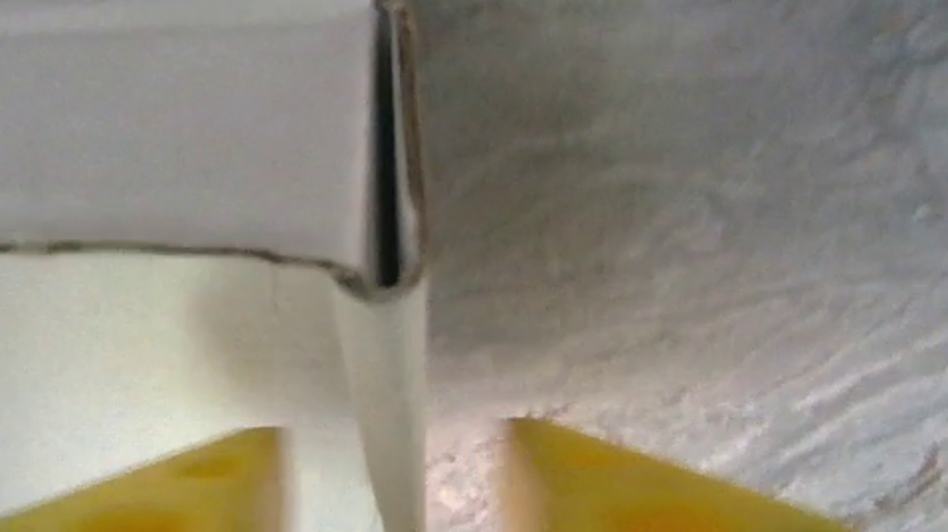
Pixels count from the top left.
<question>How distant is the box seen at (76, 238) from the gripper fingertips? Give it in cm.</question>
<answer>~5.4 cm</answer>
